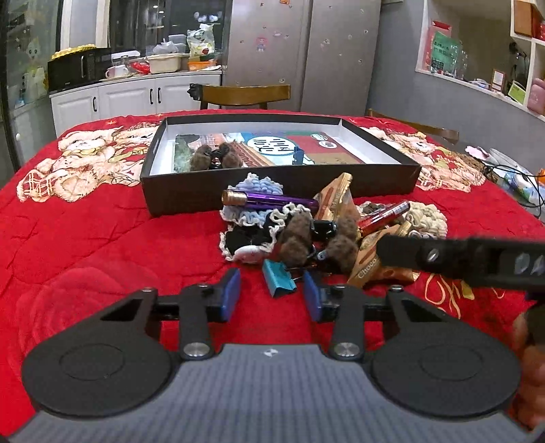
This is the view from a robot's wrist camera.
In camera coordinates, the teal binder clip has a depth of 0.16 m.
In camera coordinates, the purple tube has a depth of 0.19 m.
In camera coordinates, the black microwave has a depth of 1.16 m.
